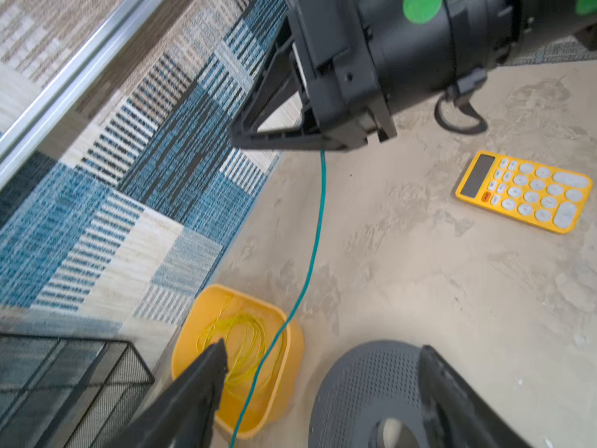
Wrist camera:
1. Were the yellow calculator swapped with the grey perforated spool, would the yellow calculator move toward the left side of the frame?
yes
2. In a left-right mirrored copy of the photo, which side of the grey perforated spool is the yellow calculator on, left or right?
left
